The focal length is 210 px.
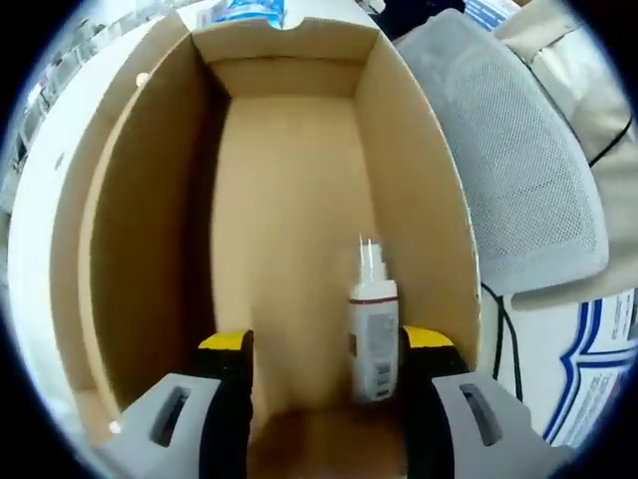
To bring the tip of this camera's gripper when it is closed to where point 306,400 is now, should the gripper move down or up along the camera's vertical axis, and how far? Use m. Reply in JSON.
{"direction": "down", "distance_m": 0.069}

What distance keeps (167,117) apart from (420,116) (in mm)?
153

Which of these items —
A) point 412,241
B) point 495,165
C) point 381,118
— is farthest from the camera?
point 495,165

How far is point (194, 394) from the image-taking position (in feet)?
0.146

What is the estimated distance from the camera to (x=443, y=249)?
3.50 inches

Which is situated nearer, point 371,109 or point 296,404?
point 296,404

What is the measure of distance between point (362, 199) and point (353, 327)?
9.6cm

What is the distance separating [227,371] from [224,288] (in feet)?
0.241

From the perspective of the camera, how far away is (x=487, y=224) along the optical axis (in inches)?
7.52

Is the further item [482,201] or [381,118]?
[482,201]

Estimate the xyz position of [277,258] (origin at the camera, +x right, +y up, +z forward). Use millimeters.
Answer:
(-34, -15, 141)

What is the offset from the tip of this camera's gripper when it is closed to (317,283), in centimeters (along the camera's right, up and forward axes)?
(-0.4, 1.9, 1.8)

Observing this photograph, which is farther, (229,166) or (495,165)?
(495,165)

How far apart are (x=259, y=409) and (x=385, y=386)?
9.4cm

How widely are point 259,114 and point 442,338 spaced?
218mm

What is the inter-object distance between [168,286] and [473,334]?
0.522 ft

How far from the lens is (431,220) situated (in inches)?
3.80

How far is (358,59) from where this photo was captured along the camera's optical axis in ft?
0.446

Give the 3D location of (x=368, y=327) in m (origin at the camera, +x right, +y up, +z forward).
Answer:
(0.024, -0.053, 0.115)

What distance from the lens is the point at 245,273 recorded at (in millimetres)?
134

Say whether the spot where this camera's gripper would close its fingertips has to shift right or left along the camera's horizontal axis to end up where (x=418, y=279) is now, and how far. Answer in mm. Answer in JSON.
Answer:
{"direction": "right", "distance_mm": 54}

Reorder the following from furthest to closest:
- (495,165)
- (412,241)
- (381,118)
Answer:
(495,165) > (381,118) > (412,241)

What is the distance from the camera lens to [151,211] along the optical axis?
8.5 centimetres

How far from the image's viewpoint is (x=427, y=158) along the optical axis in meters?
0.094

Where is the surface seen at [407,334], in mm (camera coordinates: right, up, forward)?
(42, -51, 97)

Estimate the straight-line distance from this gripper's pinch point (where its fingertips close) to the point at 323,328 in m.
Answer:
0.017

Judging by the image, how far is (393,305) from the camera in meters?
0.120
